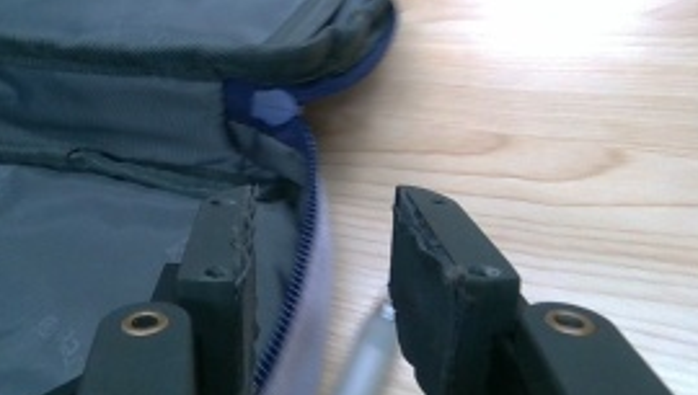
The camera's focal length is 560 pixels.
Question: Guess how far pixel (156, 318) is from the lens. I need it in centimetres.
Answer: Roughly 6.8 centimetres

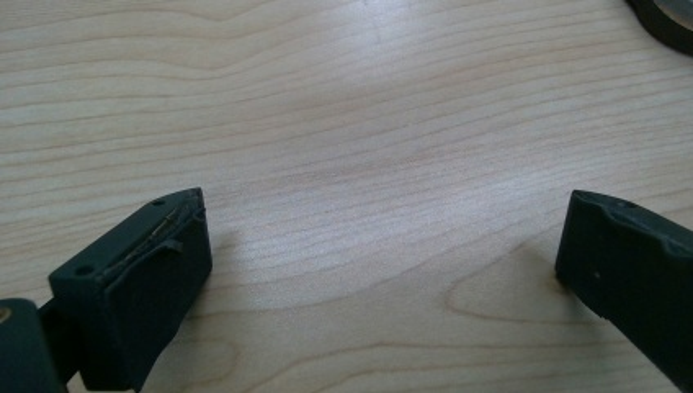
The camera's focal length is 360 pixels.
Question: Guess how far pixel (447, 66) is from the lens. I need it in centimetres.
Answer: Roughly 12.5 centimetres

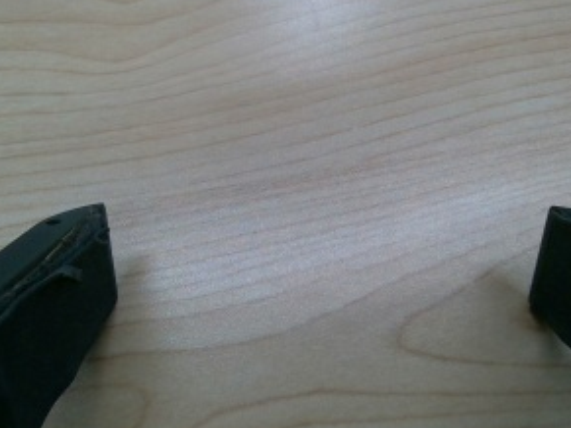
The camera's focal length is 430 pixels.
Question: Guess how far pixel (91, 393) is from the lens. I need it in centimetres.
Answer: Roughly 8.8 centimetres

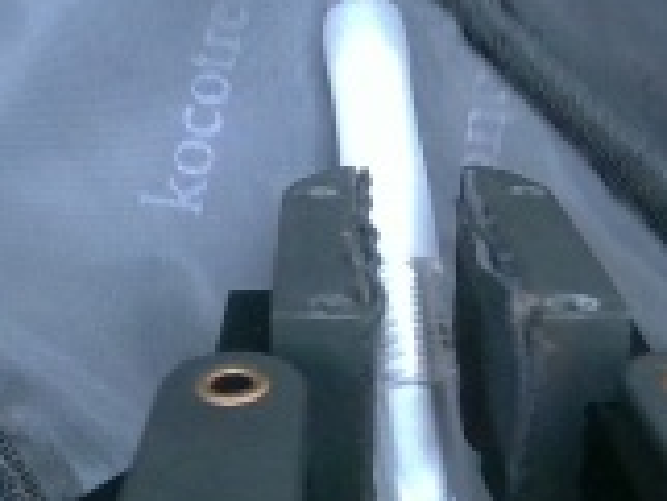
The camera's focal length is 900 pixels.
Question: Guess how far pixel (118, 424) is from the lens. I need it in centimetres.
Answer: Roughly 11.1 centimetres

